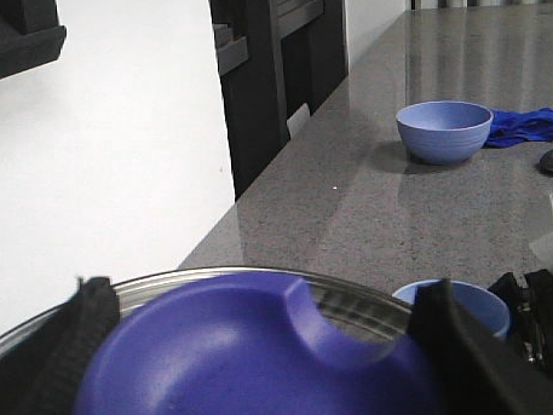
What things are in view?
There is a grey speckled counter, a light blue bowl, a blue cloth, another light blue round container, a round metal rim and a blurry dark blue object up close.
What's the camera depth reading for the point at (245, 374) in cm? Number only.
11.1
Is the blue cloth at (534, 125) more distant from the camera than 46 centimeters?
yes
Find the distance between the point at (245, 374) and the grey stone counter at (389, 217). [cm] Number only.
70.0
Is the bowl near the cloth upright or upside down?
Upright
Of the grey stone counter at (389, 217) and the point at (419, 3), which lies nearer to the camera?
grey stone counter at (389, 217)
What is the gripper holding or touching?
A smooth, blurry dark blue object appears to be between its dark fingers.
